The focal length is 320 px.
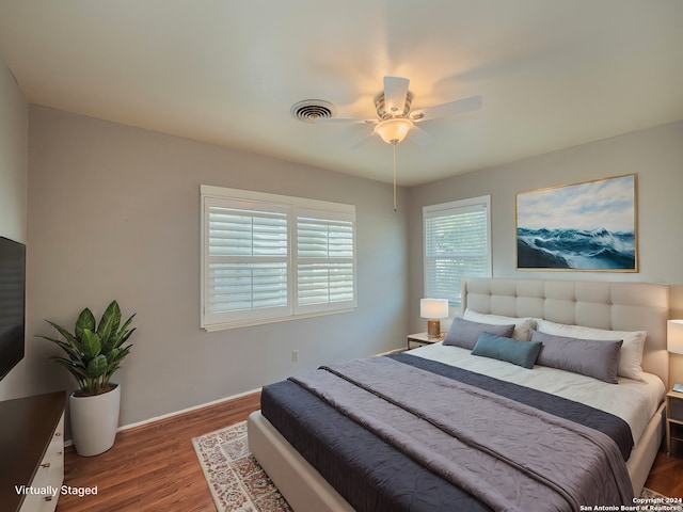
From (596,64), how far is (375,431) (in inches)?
101

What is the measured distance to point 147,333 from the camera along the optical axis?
9.43ft

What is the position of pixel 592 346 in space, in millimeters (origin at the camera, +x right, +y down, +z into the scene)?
(2063, 740, 2586)

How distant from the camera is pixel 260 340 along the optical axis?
3.55 meters

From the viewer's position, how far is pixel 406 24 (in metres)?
1.62

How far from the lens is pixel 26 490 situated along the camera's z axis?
120cm

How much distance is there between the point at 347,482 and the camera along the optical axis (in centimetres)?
152

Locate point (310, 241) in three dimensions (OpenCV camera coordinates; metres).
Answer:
(-0.39, -0.18, 3.94)

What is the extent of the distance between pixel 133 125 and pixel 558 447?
383 cm

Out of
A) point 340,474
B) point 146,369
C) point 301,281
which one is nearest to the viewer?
point 340,474

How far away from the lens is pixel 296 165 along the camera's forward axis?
12.6ft

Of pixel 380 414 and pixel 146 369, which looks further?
pixel 146 369

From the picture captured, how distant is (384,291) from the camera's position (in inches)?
188

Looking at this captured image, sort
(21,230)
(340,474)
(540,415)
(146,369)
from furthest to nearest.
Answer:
(146,369)
(21,230)
(540,415)
(340,474)

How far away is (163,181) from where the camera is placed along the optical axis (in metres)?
2.99

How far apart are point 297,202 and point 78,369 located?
8.32 feet

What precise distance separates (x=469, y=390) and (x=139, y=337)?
2.79 meters

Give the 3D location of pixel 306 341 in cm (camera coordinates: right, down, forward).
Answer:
(-43, 107, 392)

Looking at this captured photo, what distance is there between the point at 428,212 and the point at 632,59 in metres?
2.97

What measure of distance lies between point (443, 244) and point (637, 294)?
220 centimetres

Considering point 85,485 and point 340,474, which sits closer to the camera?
point 340,474

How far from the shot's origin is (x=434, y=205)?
4703mm

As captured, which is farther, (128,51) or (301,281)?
(301,281)
